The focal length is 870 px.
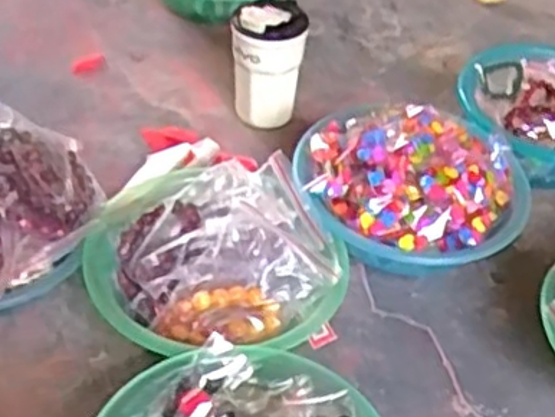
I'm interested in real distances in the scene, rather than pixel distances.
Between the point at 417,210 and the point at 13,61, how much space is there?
2.028ft

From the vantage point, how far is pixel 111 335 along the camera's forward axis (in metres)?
0.802

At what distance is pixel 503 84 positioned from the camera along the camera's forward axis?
1018 mm

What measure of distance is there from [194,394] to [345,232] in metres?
0.241

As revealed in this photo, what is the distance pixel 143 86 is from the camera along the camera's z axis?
112.5cm

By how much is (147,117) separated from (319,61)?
0.250 m

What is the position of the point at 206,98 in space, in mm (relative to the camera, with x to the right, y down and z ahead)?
(-89, -138, 1102)

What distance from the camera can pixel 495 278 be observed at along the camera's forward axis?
901 millimetres

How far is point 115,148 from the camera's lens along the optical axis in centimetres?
102.6

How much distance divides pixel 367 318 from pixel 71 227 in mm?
297

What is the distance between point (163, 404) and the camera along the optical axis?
686mm

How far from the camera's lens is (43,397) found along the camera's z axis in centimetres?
77.1

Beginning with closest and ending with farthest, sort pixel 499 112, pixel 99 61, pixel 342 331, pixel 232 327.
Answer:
pixel 232 327 → pixel 342 331 → pixel 499 112 → pixel 99 61

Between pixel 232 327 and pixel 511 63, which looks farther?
pixel 511 63

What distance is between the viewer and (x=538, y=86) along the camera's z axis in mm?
991

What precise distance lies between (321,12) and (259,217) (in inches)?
20.43

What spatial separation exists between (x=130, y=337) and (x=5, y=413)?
5.03 inches

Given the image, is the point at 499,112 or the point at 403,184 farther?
the point at 499,112

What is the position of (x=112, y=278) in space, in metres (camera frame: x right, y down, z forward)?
(-0.153, 0.065, 0.808)

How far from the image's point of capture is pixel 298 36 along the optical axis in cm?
97.6

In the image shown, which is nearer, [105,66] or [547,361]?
[547,361]

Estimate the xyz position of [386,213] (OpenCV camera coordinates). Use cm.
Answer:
(10.3, 0.5, 82.7)

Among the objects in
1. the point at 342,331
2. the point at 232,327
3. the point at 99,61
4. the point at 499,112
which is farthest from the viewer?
the point at 99,61
